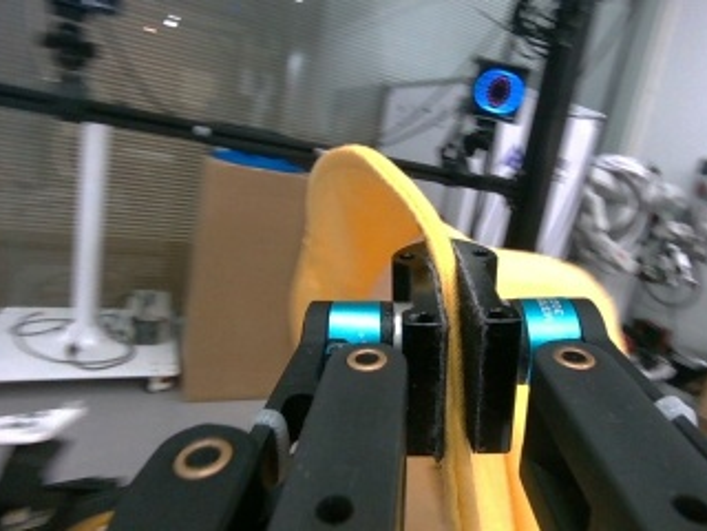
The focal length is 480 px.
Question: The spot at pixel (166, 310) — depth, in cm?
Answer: 223.1 cm

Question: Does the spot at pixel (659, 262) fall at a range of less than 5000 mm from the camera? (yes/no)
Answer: yes

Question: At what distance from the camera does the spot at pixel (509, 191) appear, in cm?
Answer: 126.9 cm

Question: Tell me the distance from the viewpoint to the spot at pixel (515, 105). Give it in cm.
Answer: 108.6 cm

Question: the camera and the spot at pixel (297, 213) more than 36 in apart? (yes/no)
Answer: yes

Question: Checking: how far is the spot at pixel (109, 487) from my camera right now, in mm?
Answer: 349 mm

